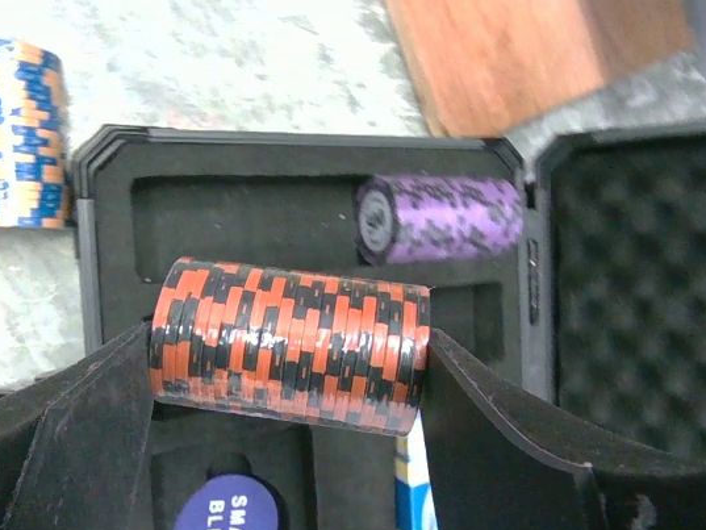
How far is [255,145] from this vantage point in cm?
22.7

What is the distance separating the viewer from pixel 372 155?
0.826 feet

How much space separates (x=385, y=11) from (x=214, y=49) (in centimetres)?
10.0

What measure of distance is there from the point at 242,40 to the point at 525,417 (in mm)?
242

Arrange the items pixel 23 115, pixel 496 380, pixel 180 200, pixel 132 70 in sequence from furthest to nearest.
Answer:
pixel 132 70, pixel 180 200, pixel 23 115, pixel 496 380

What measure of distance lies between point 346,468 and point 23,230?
0.17m

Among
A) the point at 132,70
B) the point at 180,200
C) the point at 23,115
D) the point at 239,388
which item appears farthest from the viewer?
the point at 132,70

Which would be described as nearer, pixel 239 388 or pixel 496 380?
pixel 496 380

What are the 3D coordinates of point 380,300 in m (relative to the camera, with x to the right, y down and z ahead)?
(0.007, 0.009, 0.143)

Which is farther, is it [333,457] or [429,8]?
[429,8]

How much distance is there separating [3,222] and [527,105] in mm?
284

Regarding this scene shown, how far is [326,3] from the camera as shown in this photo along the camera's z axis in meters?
0.29

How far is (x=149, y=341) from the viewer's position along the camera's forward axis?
13.8cm

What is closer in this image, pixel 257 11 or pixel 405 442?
pixel 405 442

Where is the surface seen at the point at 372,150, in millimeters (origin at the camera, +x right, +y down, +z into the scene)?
(8, -50, 252)

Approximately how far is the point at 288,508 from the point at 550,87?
0.28 metres

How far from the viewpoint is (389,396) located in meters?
0.14

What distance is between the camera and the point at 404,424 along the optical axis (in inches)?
5.54

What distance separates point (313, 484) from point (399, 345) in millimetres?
132

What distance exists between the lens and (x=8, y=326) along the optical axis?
0.23m

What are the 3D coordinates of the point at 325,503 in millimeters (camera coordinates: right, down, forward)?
(-12, 102, 243)

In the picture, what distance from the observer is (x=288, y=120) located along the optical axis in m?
0.29

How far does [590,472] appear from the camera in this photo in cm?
6.3
